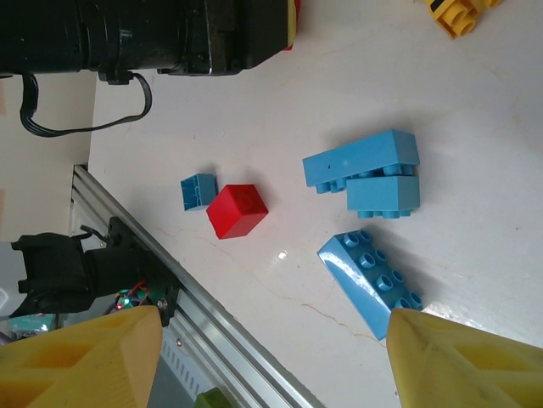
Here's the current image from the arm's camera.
The lateral correction needed for the yellow lego located at [456, 16] is to the right.
To be in line with the red lego located at [238, 208], the fingertips should slide 2.8 cm left.
Aligning the TCP with the smaller blue brick located at [198, 189] requires a shift to the left.
Seen from the hand camera, aiming at the yellow lego located at [456, 16] calls for a shift up.
The yellow lego located at [456, 16] lies ahead of the gripper tips, along the gripper axis, by 12.2 cm.
The range from the camera to the red lego located at [238, 208] is 27.1 cm.
